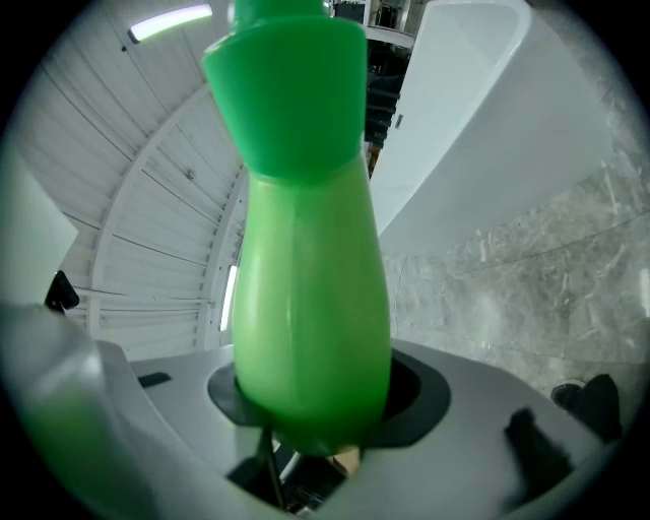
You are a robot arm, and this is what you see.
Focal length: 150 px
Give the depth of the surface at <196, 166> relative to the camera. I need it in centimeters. 162.5 centimeters
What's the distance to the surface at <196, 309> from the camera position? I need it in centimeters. 202.7 centimeters
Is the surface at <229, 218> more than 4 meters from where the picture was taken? no
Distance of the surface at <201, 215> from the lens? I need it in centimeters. 197.3 centimeters
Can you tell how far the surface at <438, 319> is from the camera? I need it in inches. 38.4 inches
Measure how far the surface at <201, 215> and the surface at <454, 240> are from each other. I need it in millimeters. 3079 millimeters
